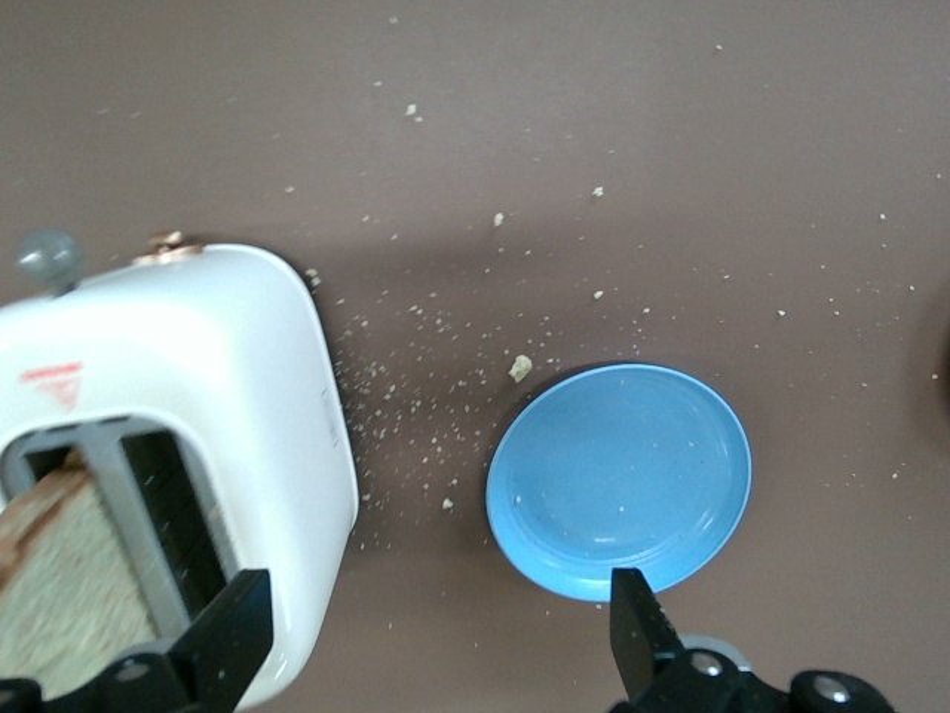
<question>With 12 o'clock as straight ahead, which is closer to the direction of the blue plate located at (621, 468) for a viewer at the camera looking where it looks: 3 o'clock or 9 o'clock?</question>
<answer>3 o'clock</answer>
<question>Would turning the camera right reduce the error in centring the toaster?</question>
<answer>no</answer>
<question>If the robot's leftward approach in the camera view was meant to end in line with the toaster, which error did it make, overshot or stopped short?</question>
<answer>stopped short</answer>
